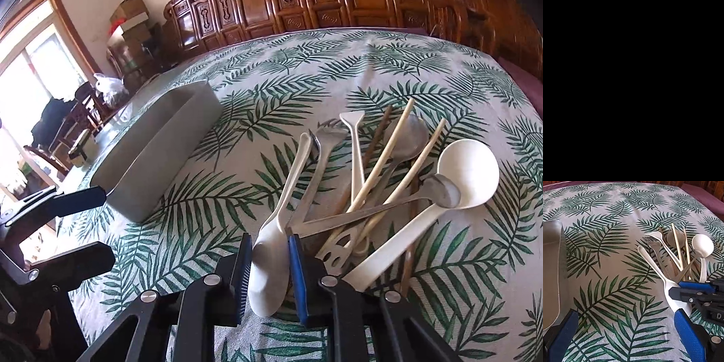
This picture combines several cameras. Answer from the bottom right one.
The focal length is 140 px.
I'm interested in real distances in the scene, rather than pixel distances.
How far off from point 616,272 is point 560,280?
99 mm

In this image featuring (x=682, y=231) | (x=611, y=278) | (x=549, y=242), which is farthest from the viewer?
(x=682, y=231)

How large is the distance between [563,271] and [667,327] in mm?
169

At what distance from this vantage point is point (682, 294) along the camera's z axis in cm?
17.4

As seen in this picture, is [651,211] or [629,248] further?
[651,211]

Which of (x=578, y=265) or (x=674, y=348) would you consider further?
(x=578, y=265)

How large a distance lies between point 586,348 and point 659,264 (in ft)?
0.610

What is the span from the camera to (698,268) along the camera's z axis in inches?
10.53

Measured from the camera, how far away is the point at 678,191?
59.7 centimetres

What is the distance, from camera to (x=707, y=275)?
259 millimetres

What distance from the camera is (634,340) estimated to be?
16.9cm

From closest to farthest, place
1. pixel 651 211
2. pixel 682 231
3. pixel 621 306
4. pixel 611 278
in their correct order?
pixel 621 306 < pixel 611 278 < pixel 682 231 < pixel 651 211

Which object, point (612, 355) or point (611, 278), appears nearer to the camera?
point (612, 355)

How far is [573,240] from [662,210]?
0.288 metres

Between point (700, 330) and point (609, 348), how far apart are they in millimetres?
122

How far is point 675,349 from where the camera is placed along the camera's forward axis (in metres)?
0.165

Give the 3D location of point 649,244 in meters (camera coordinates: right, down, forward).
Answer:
(0.031, -0.053, 0.273)

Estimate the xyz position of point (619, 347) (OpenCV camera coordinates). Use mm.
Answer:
(-17, 95, 161)

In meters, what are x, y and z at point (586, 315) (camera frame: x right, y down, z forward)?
(-0.064, 0.061, 0.182)

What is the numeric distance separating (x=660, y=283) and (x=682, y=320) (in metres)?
0.135

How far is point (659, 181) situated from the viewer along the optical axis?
0.689 meters

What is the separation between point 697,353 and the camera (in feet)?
0.221

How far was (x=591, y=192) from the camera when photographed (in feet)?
1.500
